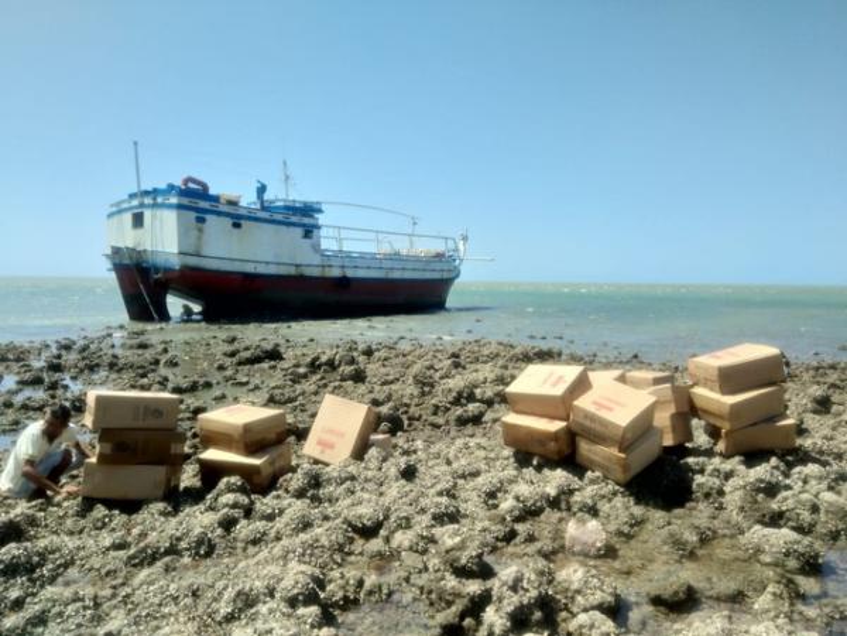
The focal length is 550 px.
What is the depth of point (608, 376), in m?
5.766
